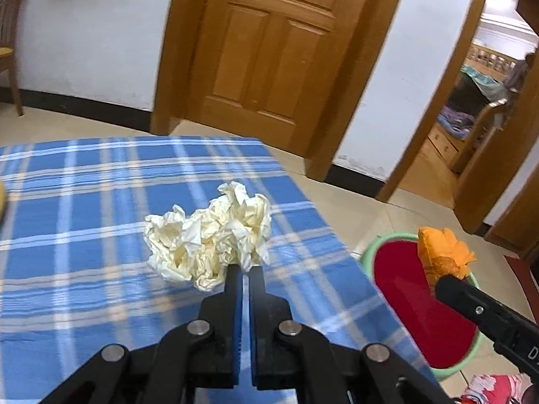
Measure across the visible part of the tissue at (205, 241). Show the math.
Physical span ≈ 6.7 cm
Opposite edges: (149, 265), (270, 214)
Span in pixels = √((270 − 149)² + (265 − 214)²) = 131 px
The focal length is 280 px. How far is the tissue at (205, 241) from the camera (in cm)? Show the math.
Depth = focal length × physical span ÷ span in pixels = 280 × 6.7 ÷ 131 = 14.3 cm
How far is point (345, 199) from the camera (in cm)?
142.8
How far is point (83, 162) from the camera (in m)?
0.298
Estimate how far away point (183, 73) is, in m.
1.333
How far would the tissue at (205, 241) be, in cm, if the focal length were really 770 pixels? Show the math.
Depth = focal length × physical span ÷ span in pixels = 770 × 6.7 ÷ 131 = 39.4 cm
